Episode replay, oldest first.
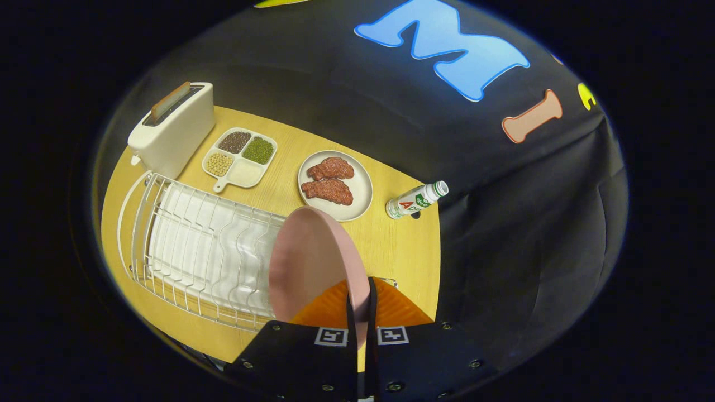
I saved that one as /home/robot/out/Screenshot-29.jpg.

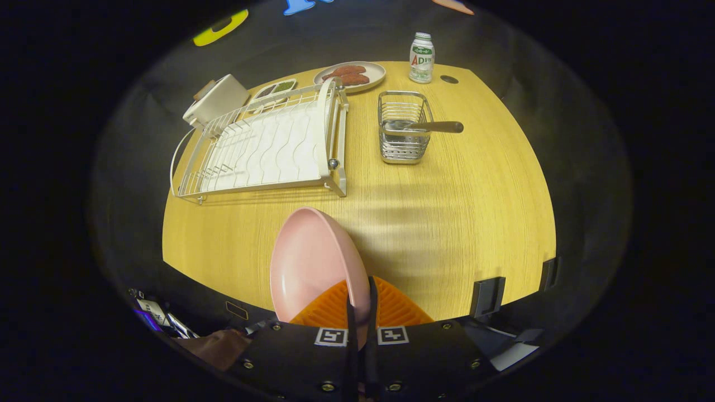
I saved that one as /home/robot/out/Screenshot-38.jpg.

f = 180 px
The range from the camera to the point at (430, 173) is 11.1 in.
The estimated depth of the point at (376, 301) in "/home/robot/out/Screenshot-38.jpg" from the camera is 3.9 in.
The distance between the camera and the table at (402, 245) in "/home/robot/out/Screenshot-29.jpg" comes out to 20.3 in.
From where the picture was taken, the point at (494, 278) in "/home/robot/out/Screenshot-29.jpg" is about 23.1 in away.
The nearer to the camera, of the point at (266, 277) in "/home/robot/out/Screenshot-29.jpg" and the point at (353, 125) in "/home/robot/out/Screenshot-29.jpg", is the point at (266, 277) in "/home/robot/out/Screenshot-29.jpg".
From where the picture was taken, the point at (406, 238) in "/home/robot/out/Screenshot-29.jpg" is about 21.1 in away.
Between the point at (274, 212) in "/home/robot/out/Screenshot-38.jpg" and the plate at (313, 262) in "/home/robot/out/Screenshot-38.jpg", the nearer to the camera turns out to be the plate at (313, 262) in "/home/robot/out/Screenshot-38.jpg".
